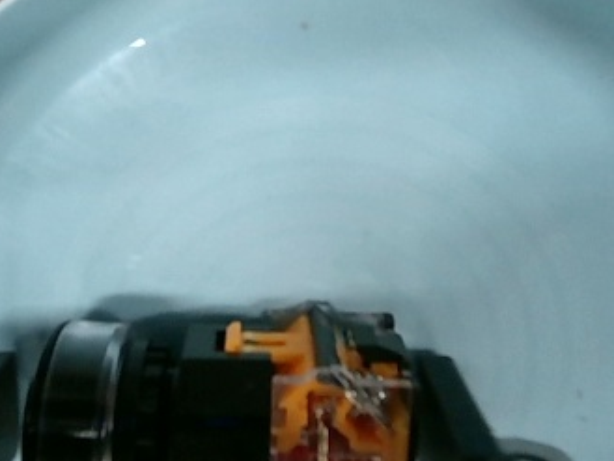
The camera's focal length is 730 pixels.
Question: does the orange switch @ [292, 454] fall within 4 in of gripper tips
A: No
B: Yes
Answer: B

